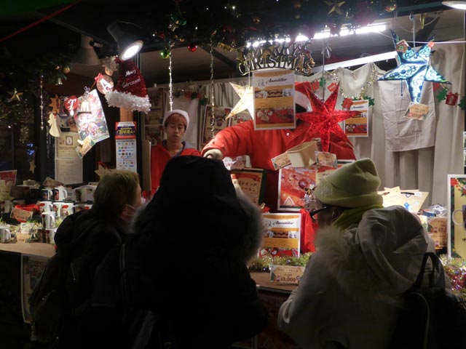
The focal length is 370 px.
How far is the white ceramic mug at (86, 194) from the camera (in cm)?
337.7
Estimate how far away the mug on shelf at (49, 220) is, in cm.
329.5
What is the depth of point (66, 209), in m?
3.328
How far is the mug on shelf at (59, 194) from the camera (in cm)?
352.7
